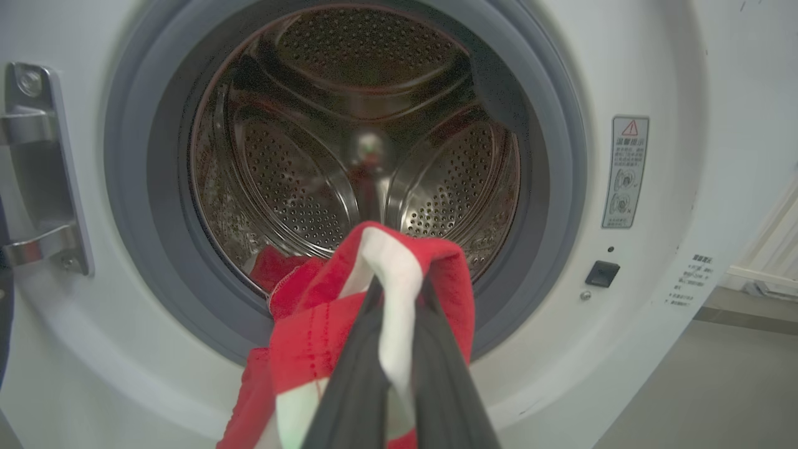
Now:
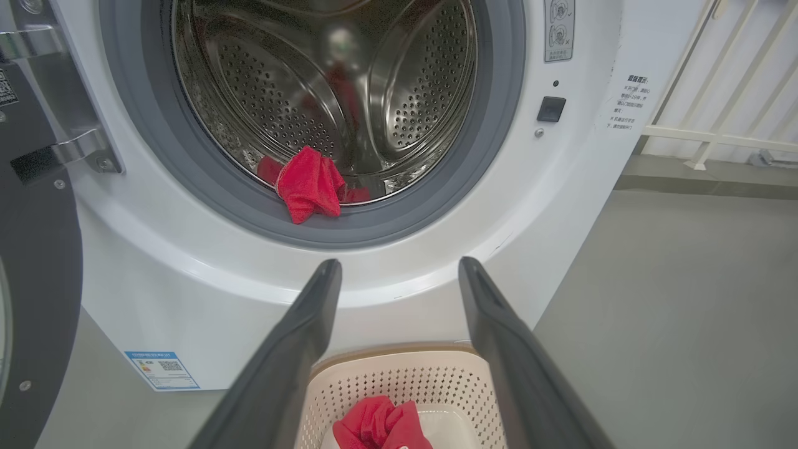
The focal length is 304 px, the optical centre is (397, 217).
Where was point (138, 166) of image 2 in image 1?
[108, 267]
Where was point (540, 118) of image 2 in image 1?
[588, 281]
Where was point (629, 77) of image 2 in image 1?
[694, 256]
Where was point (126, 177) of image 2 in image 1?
[93, 279]
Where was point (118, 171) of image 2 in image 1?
[84, 272]
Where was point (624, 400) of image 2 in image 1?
out of view
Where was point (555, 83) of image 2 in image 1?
[609, 249]
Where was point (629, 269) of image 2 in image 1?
[639, 406]
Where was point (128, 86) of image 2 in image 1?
[121, 186]
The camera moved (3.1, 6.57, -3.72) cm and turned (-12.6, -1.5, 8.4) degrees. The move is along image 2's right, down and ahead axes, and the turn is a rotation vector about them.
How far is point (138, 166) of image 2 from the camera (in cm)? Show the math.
Same point in image 1: (108, 267)
Lens distortion: too large to triangulate
Estimated depth ≈ 26.3 cm
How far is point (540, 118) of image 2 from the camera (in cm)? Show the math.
Same point in image 1: (588, 281)
Lens distortion: small
With the camera's turn undone = (588, 281) rotated by (12.6, 1.5, -8.4) degrees = (599, 185)
Shift in y = 185 - 118 = 67 px
Pixels from centre = 185 - 217 = -32 px
Depth = (focal length × move down - pixels from centre × move ahead) / shift = (304 × 6.57 - (-32) × (-3.72)) / 67 = (1997.28 - 119.04) / 67 = 1878.24 / 67 = 28.0 cm
